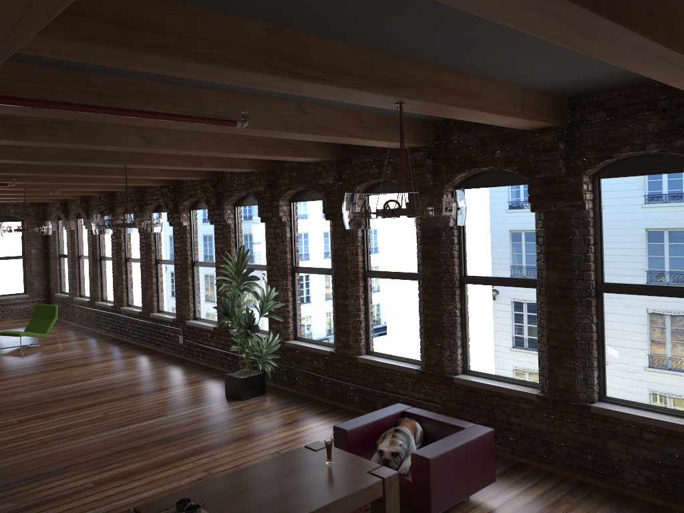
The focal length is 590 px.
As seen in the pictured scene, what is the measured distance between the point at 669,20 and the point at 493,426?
428 centimetres

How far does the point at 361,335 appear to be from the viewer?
738 centimetres

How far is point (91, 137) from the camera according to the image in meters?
5.30

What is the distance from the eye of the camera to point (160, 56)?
104 inches

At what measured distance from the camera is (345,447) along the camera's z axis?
5.03m

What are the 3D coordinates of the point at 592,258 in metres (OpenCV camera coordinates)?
(2.21, 0.26, 5.22)

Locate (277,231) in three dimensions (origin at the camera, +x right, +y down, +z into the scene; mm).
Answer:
(-924, 33, 8481)

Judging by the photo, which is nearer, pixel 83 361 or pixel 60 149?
pixel 60 149

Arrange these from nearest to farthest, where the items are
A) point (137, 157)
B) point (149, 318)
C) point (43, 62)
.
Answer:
point (43, 62) → point (137, 157) → point (149, 318)

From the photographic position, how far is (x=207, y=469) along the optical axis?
5762 mm

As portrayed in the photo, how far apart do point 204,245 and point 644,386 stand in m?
7.43

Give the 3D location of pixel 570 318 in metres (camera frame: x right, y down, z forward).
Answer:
(2.04, 0.80, 5.28)

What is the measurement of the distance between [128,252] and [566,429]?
1007cm

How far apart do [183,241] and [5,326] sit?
7474 millimetres

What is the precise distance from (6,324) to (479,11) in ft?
54.0

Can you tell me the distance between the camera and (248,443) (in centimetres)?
641

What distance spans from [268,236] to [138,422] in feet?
9.86

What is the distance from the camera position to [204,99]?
4422mm

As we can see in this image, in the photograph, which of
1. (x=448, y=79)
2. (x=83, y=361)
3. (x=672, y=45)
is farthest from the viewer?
(x=83, y=361)

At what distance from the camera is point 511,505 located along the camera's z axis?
4.82 metres

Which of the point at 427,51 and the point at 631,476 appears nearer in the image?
the point at 427,51

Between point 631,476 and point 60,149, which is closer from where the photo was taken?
point 631,476

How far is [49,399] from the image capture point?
27.5ft
